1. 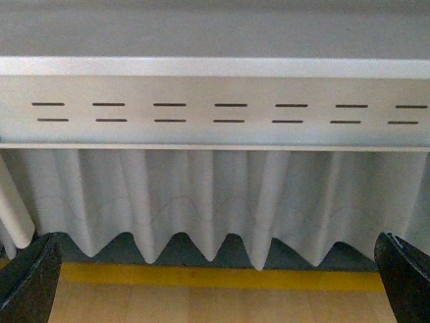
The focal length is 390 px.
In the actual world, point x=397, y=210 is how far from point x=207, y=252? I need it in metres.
0.356 m.
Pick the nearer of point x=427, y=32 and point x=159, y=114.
Point x=427, y=32.
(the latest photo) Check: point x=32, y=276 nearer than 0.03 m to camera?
No.
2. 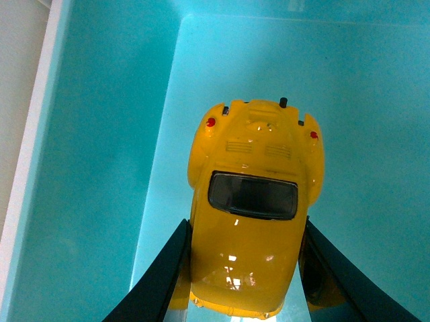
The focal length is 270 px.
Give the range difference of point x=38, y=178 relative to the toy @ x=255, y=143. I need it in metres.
0.027 m.
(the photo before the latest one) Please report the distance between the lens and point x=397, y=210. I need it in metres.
0.726 m.
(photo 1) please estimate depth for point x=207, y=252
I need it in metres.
0.792 m.
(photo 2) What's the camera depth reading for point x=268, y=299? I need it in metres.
0.082 m.
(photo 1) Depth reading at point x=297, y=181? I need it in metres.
0.774 m.
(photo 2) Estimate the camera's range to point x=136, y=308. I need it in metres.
0.061 m.
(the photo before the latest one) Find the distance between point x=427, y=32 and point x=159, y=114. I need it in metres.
0.338 m.
